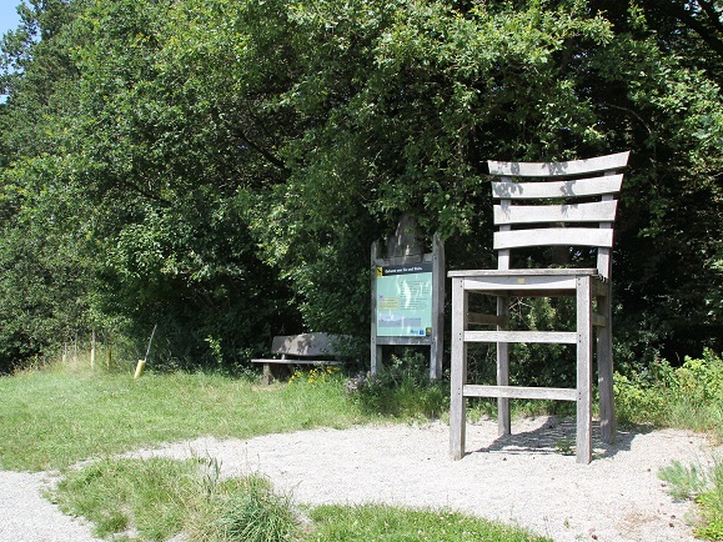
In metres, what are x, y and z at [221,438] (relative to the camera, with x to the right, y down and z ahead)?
(-1.35, 1.63, 7.49)

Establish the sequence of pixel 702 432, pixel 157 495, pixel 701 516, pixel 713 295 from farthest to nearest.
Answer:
1. pixel 713 295
2. pixel 702 432
3. pixel 157 495
4. pixel 701 516

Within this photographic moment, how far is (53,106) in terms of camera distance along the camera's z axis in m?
29.3

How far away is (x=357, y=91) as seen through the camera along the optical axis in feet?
33.3

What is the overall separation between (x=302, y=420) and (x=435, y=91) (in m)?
4.11

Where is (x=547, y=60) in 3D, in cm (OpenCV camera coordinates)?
(194, -220, 789)

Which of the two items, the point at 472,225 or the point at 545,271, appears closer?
the point at 545,271

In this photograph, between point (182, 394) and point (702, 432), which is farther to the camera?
point (182, 394)

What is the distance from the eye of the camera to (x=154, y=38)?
15.5 m

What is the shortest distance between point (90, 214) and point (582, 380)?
38.4 feet

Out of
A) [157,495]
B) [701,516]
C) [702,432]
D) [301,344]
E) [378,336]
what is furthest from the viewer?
[301,344]

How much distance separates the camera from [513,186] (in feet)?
22.4

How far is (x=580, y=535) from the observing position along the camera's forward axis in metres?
3.93

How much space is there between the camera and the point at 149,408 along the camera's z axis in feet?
31.8

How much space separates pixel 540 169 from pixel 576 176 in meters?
2.23

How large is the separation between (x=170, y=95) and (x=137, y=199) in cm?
239

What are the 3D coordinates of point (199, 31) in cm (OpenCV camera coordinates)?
(-249, -367, 1177)

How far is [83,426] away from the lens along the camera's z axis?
8251mm

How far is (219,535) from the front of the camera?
4.15m

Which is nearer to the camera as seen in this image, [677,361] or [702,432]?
[702,432]

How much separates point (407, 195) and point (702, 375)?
3.74 meters

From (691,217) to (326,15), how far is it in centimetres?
540

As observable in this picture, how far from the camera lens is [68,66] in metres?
31.8
